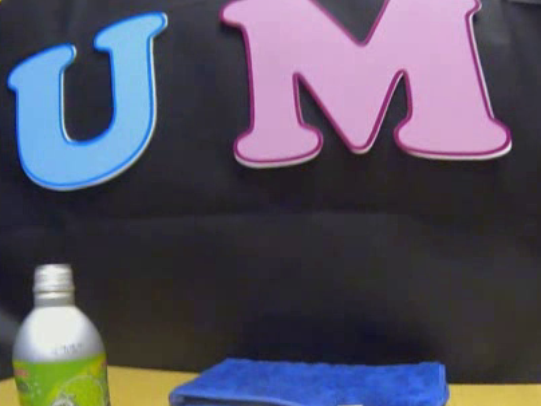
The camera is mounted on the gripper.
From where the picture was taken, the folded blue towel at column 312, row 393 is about 19.8 in away.
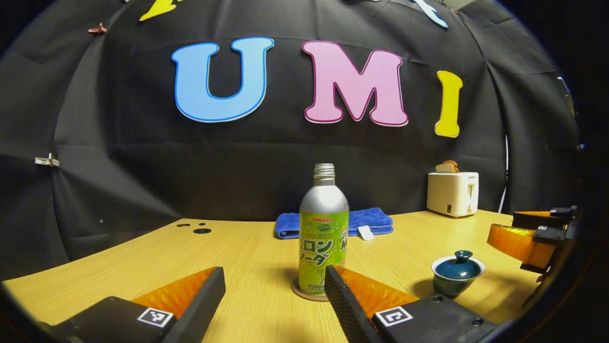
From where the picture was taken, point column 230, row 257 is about 14.7 in away.
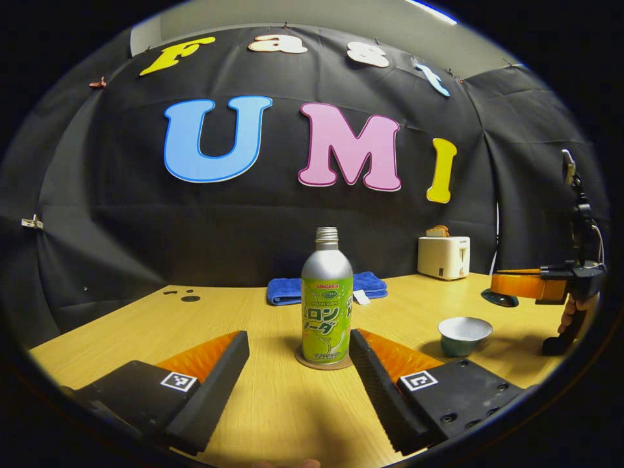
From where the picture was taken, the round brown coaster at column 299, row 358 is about 9.7 in away.
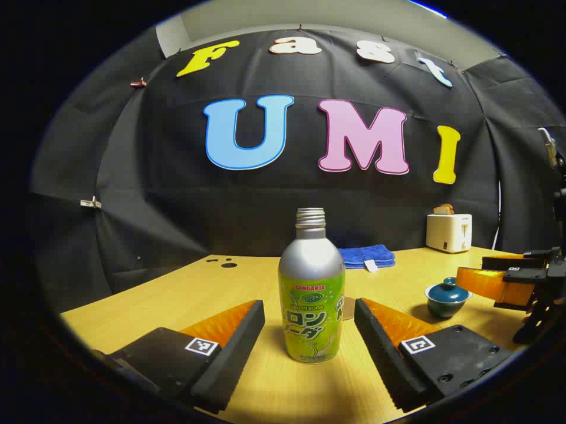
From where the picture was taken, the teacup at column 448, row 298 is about 6.3 in away.
